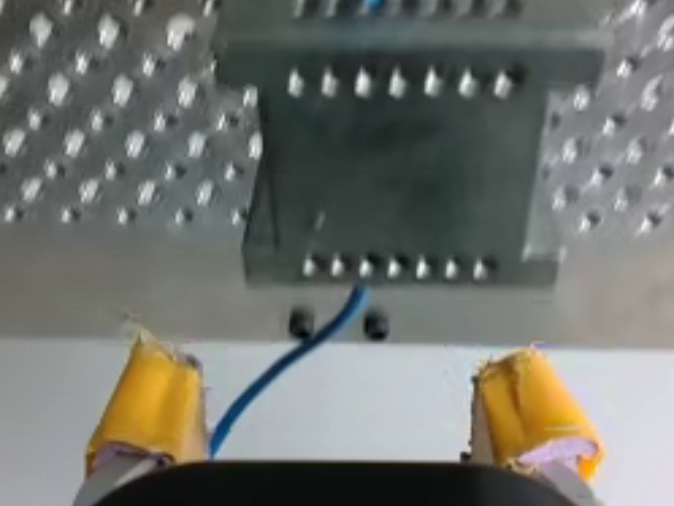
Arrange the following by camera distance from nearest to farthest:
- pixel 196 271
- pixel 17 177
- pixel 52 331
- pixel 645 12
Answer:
pixel 645 12 < pixel 17 177 < pixel 196 271 < pixel 52 331

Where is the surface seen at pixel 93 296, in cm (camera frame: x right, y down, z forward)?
(-9.4, 1.7, 31.3)

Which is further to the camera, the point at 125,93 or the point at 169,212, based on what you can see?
the point at 169,212

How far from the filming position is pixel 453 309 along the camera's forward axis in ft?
1.016

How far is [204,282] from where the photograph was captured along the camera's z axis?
0.306 m

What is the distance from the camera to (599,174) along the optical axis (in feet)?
0.870

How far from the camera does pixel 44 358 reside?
2.323 feet

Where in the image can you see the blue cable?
(285, 361)

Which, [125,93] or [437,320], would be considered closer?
[125,93]

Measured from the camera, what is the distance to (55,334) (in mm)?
328

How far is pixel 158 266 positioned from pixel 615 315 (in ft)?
0.566

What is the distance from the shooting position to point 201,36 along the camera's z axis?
238 millimetres

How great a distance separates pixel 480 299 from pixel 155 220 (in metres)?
0.122

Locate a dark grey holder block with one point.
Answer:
(401, 169)

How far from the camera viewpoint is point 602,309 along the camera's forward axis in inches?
12.11

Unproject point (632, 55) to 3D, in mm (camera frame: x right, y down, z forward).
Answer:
(85, -57, 238)

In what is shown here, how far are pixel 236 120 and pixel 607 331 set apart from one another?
0.164 meters

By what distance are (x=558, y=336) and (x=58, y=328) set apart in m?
0.198

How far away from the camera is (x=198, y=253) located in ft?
0.970
